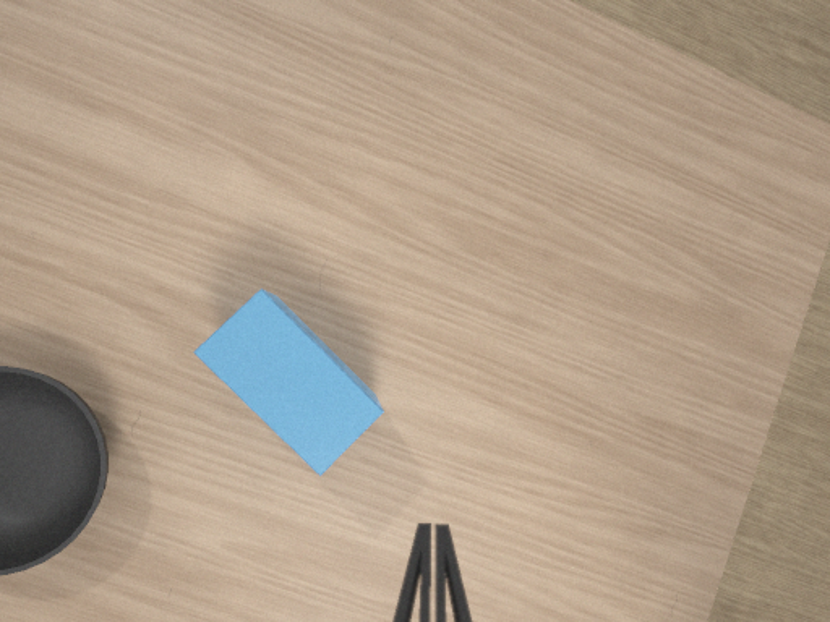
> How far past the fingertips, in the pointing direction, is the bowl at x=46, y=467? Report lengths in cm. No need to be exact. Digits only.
19
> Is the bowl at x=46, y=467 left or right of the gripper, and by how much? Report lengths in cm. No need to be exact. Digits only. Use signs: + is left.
24
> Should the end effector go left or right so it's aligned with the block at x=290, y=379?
left
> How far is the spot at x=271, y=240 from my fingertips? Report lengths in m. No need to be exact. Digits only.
0.29
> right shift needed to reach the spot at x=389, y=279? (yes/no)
No
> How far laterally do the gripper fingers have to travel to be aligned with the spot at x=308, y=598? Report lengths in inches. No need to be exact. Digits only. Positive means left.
3
